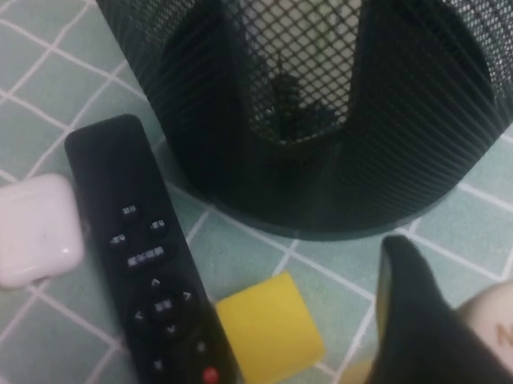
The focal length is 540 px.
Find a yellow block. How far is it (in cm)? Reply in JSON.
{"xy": [270, 327], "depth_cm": 23.5}
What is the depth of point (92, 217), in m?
0.277
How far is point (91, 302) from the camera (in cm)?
27.3
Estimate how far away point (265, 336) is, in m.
0.233
